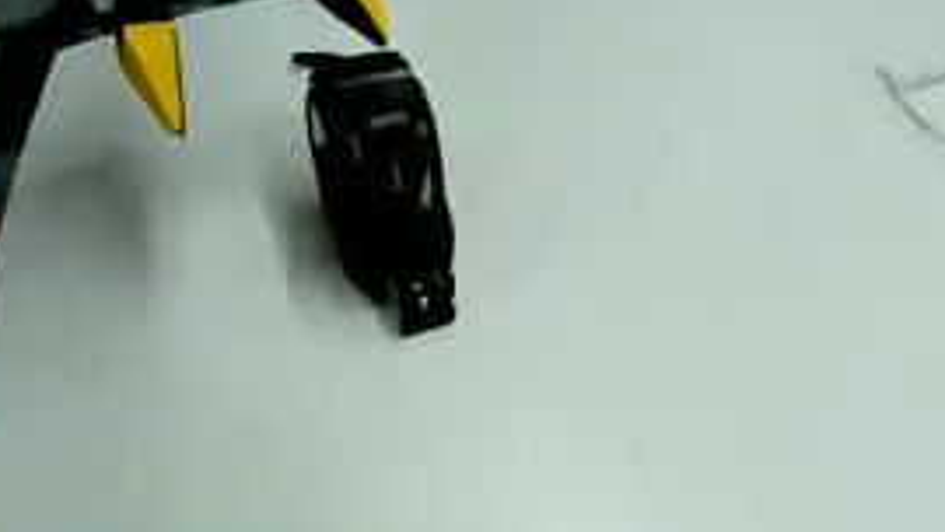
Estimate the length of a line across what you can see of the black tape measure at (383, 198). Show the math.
Real size ≈ 11.4 cm
Opposite edges: (359, 58), (407, 334)
Size in pixels = sqrt((407 - 359)^2 + (334 - 58)^2) = 280 px
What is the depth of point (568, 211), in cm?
35.1
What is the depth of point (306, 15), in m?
0.529
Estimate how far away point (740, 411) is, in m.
0.265
